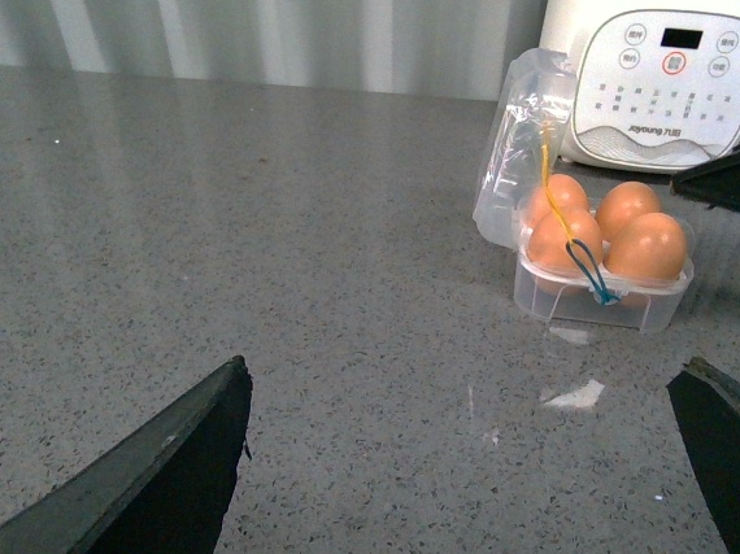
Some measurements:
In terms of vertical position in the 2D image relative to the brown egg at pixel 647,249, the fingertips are further down.
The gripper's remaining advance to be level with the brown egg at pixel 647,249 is 0.179 m.
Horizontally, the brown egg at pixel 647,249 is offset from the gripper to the right.
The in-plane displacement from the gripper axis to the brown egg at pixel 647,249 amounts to 0.122 m right and 0.067 m down.
